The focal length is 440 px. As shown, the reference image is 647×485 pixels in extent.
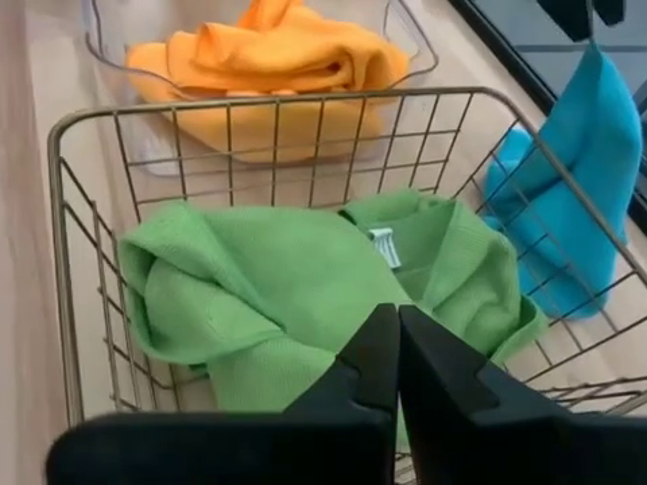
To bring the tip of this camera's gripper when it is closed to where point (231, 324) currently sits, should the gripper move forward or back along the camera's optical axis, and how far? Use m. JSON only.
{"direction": "forward", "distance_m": 0.114}

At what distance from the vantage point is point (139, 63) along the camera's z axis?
1.183 feet

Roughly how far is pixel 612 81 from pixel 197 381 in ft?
1.120

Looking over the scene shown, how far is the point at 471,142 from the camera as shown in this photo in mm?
465

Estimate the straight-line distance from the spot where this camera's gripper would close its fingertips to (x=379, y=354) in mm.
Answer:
35

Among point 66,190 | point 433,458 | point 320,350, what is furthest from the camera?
point 66,190

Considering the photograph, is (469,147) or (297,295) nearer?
(297,295)

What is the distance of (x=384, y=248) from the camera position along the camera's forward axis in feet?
1.041

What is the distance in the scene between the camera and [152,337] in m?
0.228

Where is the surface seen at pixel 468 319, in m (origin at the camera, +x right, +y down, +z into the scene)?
(0.093, 0.049, 0.271)

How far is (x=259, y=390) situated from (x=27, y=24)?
1.392ft

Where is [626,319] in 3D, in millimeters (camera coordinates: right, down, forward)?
(273, 70, 368)

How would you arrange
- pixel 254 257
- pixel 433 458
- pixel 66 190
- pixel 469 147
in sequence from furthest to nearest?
pixel 469 147, pixel 66 190, pixel 254 257, pixel 433 458

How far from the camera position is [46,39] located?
423 millimetres

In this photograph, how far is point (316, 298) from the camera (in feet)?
0.883

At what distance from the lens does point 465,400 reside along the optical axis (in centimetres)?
6.0

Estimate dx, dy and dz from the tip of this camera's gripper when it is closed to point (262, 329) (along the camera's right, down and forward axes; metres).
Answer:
(-0.051, 0.026, 0.121)

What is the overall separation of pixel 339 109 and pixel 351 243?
0.389 ft

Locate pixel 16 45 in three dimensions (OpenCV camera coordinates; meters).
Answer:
(-0.273, -0.177, 0.412)

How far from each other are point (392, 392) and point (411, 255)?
261 mm

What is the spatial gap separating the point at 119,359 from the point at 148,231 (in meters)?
0.098

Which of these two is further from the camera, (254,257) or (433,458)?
(254,257)

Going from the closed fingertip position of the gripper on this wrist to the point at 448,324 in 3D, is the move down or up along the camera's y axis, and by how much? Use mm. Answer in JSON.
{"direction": "down", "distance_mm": 32}

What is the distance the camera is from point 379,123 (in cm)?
38.1

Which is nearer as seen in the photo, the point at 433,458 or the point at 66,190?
the point at 433,458

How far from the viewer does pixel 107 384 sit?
10.52 inches

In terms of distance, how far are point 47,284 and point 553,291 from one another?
379mm
